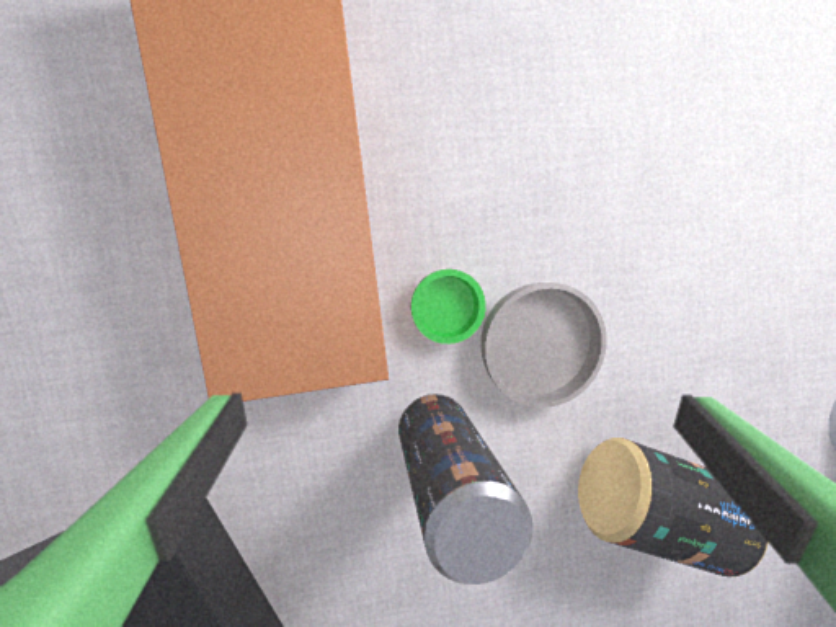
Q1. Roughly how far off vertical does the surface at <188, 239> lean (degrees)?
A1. 90 deg.

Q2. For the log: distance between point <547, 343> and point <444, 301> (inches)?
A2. 3.4in.

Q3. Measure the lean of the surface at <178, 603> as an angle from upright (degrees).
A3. 90 deg.

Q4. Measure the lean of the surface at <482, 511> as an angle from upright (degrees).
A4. 90 deg.

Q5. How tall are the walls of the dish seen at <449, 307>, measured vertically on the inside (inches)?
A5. 0.4in.

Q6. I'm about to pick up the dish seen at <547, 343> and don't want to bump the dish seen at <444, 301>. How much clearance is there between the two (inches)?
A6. 0.2in.

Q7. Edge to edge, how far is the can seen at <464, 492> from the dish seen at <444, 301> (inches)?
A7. 1.6in.

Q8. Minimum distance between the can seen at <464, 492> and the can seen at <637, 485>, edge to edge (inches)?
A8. 4.0in.

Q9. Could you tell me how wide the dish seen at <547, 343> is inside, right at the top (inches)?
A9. 3.3in.

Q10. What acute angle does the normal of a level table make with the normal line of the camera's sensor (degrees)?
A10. 12 deg.

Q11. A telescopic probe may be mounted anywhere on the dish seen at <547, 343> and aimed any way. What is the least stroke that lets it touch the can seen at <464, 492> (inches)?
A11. 1.2in.

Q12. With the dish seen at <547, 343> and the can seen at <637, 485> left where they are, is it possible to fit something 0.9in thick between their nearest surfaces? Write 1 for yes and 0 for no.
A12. 1

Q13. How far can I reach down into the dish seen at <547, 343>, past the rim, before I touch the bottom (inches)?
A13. 0.6in.

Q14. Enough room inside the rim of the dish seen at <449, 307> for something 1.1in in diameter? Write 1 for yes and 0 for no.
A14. 1

